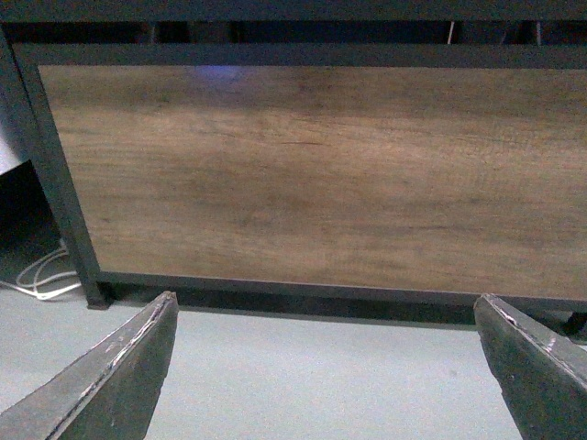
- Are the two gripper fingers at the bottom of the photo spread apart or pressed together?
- The gripper fingers are spread apart.
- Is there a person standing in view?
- No, there is no person in view.
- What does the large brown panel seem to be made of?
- It seems to be made of wood or a wood-look board.
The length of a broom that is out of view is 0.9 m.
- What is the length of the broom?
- 0.9 m
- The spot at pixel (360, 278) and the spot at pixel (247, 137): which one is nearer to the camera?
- the spot at pixel (247, 137)
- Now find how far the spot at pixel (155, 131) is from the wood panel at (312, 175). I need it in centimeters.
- 24.2 cm
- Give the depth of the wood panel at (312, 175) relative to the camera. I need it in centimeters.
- 55.8 cm
